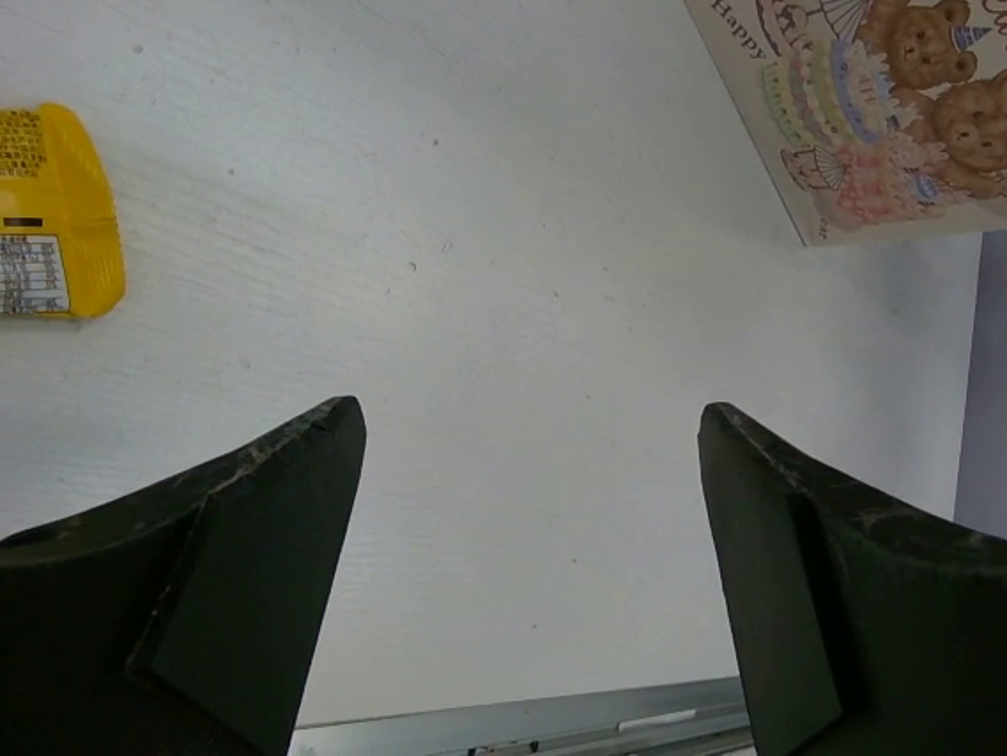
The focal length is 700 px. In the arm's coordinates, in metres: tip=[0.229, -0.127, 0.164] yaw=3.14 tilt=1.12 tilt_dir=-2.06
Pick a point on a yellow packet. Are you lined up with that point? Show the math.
Yellow packet: pixel (61, 246)
Spot straight below the gripper: (264, 391)
Gap right in the picture ~ -0.065 m
Gap up in the picture ~ 0.046 m
Picture right, in the arm's axes = (cos(yaw), sin(yaw)) = (cos(3.14), sin(3.14)) = (-1.000, 0.002)
Picture up, in the arm's axes = (-sin(yaw), cos(yaw)) = (-0.002, -1.000)
Move = gap right * picture right + gap up * picture up = -0.065 * (-1.000, 0.002) + 0.046 * (-0.002, -1.000) = (0.065, -0.046) m
New position = tip + move = (0.229, -0.127) + (0.065, -0.046) = (0.294, -0.173) m
Length of the move = sqrt(0.065**2 + (-0.046)**2) = 0.080 m
Lined up (within 0.02 m)? 0.080 >= 0.02, so no
